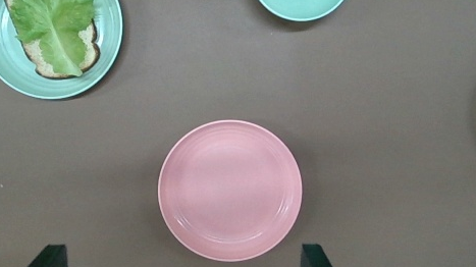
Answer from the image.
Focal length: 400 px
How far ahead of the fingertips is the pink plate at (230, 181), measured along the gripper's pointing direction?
39.3 cm

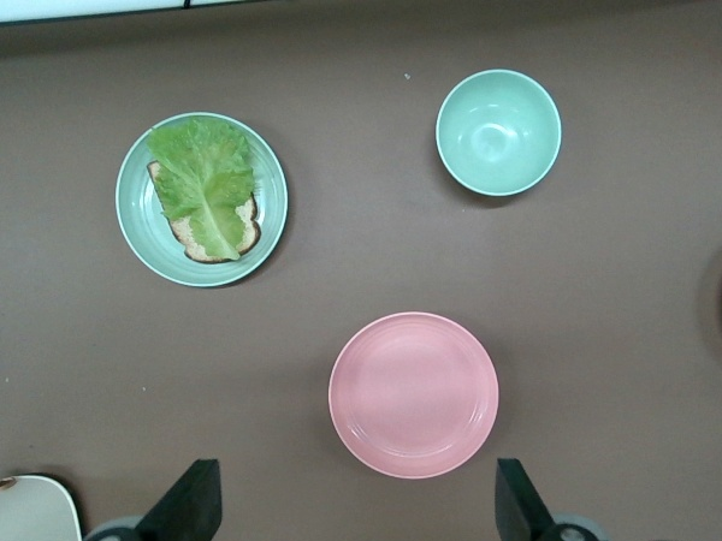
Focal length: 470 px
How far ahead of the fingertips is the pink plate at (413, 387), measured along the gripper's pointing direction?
39.3 cm

